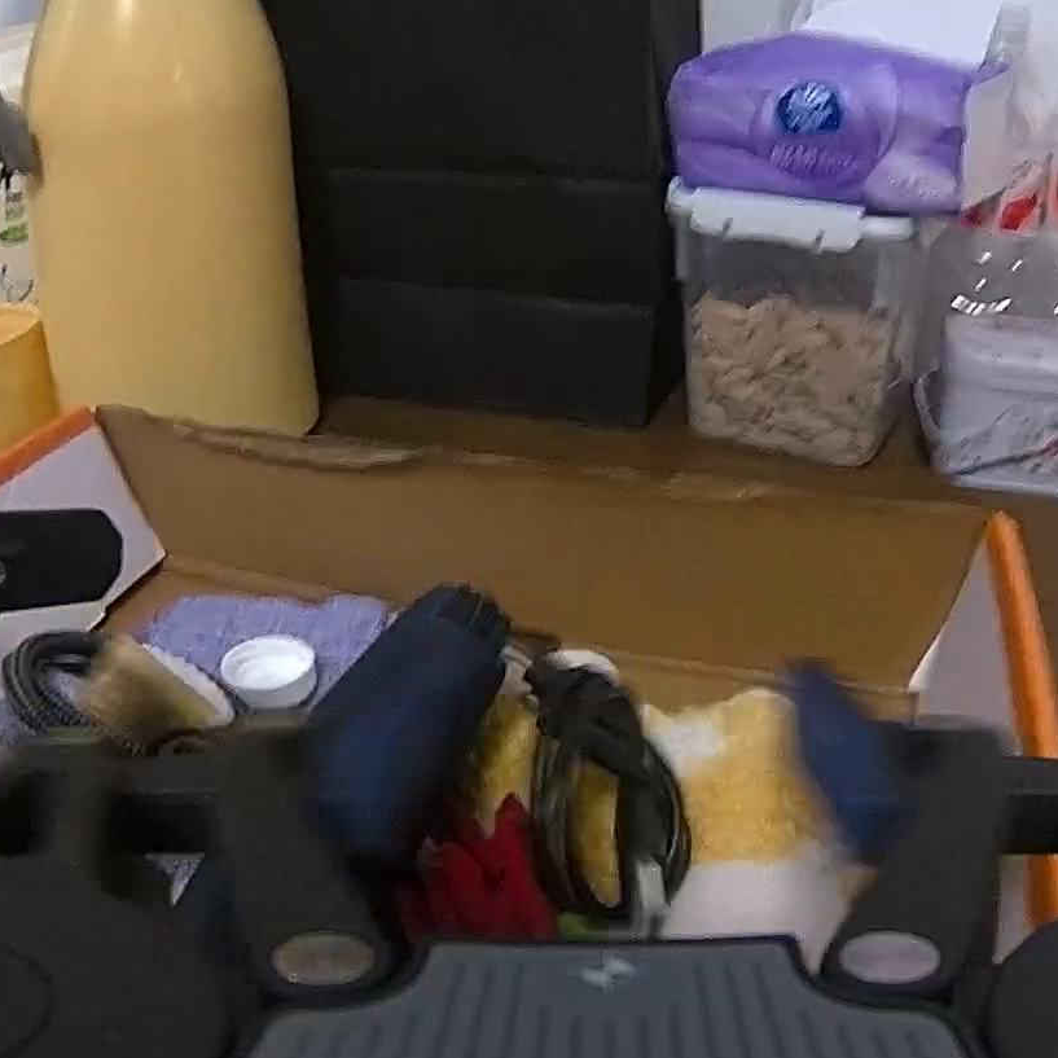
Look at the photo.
estimated width of the box near (799, 293) = 10.8 cm.
depth at the box near (799, 293) = 42.2 cm.
